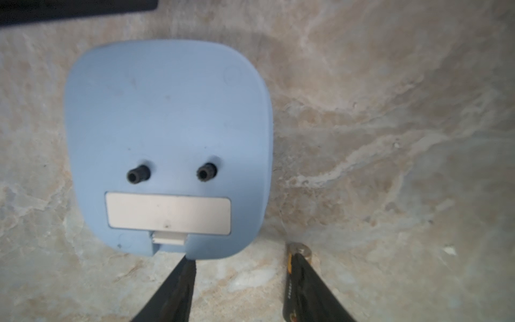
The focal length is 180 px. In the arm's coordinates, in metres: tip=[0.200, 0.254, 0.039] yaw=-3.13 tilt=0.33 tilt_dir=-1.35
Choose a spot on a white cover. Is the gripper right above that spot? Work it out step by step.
White cover: pixel (167, 213)
Spot straight below the gripper: (250, 233)
Offset right in the image ≈ -0.037 m
Offset up in the image ≈ 0.029 m
Image right, in the arm's axes = (cos(yaw), sin(yaw)) = (cos(-3.13), sin(-3.13)) = (-1.000, -0.012)
Image up, in the arm's axes = (-sin(yaw), cos(yaw)) = (0.012, -1.000)
Move = offset right × image right + offset up × image up = -0.037 × (-1.000, -0.012) + 0.029 × (0.012, -1.000) = (0.037, -0.029) m
Goal = tip + move = (0.200, 0.254) + (0.037, -0.029) = (0.237, 0.225) m
Length of the move = √(0.037² + (-0.029)²) = 0.047 m
Lined up (within 0.02 m)? 0.047 ≥ 0.02, so no
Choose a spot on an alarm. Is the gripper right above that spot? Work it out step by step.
Alarm: pixel (167, 125)
Spot straight below the gripper: (250, 233)
Offset right in the image ≈ -0.033 m
Offset up in the image ≈ 0.066 m
Image right, in the arm's axes = (cos(yaw), sin(yaw)) = (cos(-3.13), sin(-3.13)) = (-1.000, -0.012)
Image up, in the arm's axes = (-sin(yaw), cos(yaw)) = (0.012, -1.000)
Move = offset right × image right + offset up × image up = -0.033 × (-1.000, -0.012) + 0.066 × (0.012, -1.000) = (0.034, -0.066) m
Goal = tip + move = (0.200, 0.254) + (0.034, -0.066) = (0.234, 0.188) m
Length of the move = √(0.034² + (-0.066)²) = 0.074 m
Lined up (within 0.02 m)? 0.074 ≥ 0.02, so no
